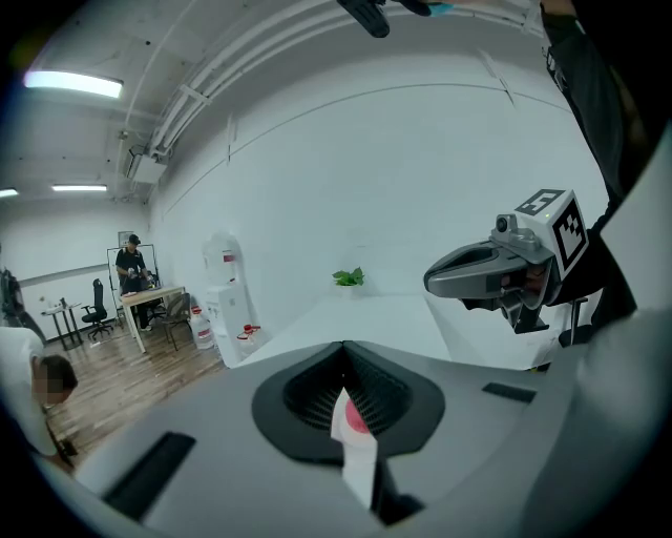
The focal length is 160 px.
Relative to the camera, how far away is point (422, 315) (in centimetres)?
62.2

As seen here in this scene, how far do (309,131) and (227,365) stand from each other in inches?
89.74

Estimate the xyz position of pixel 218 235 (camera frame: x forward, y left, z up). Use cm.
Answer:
(121.5, 106.8, 27.6)

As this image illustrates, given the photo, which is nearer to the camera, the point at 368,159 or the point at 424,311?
the point at 424,311

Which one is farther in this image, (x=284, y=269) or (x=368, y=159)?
(x=284, y=269)

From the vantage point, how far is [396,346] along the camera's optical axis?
1.484ft

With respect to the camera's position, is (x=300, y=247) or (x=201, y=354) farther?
(x=201, y=354)

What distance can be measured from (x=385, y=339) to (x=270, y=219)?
117.3cm

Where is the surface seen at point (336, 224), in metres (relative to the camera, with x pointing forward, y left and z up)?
(1.009, 0.006, 0.276)

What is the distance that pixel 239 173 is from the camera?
49.76 inches

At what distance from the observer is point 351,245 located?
0.993 meters

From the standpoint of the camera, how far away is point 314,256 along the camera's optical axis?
109.2 cm

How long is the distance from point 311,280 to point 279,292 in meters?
0.332

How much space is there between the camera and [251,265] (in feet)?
4.350

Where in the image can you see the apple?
(357, 417)

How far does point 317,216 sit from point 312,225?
0.069 metres

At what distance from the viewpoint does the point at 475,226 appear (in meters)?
0.724

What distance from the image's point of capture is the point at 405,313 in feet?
2.202
